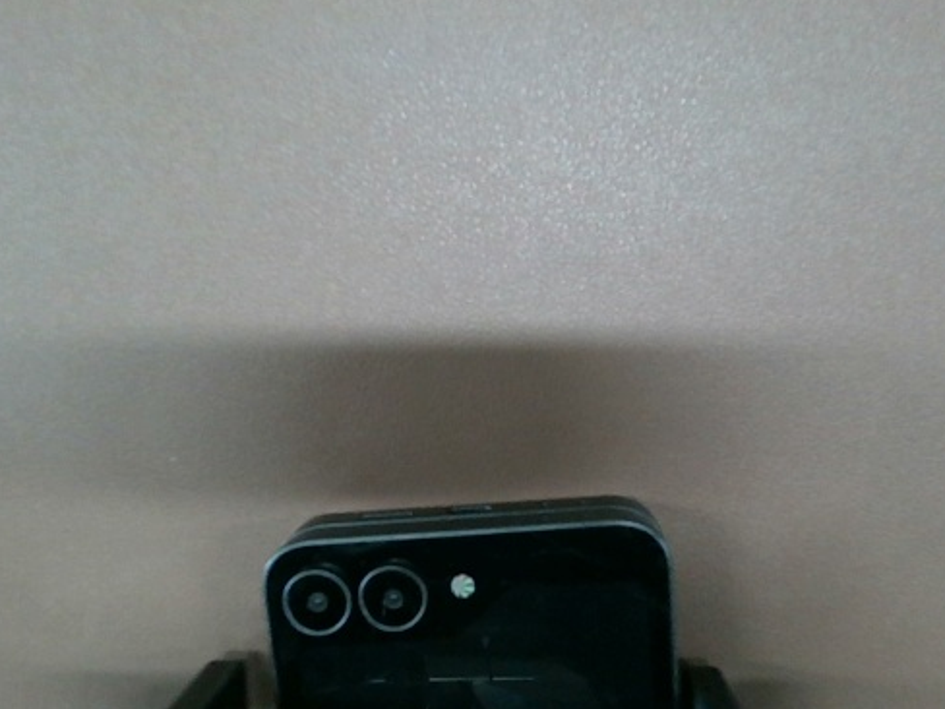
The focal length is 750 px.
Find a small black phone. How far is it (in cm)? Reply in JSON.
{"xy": [475, 653], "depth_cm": 13.0}
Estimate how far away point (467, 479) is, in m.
0.140
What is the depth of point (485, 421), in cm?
13.9
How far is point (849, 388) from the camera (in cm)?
13.6
